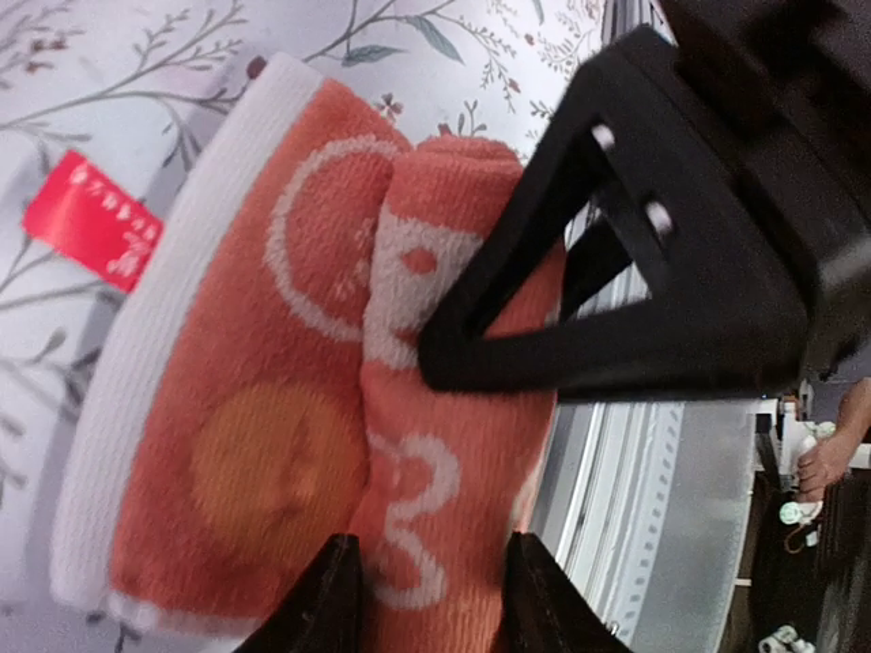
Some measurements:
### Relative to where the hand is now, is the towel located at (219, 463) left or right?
Left

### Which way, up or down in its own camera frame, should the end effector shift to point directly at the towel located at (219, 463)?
Up

